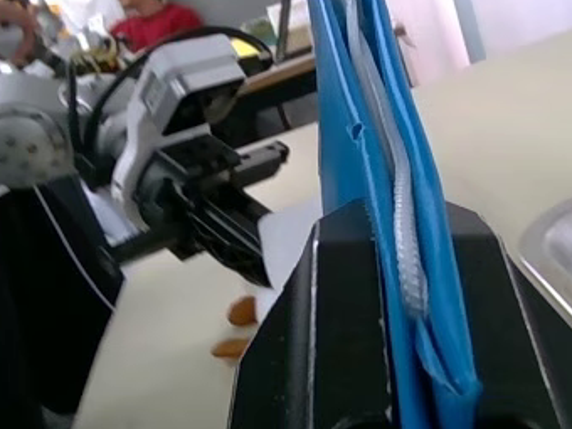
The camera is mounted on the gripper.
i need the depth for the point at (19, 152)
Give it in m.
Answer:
Depth: 0.356 meters.
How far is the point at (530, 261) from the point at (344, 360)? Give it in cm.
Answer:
Close to 24.3 centimeters.
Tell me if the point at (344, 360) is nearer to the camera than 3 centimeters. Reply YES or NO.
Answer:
NO
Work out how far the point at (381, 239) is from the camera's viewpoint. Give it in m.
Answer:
Roughly 0.073 meters.
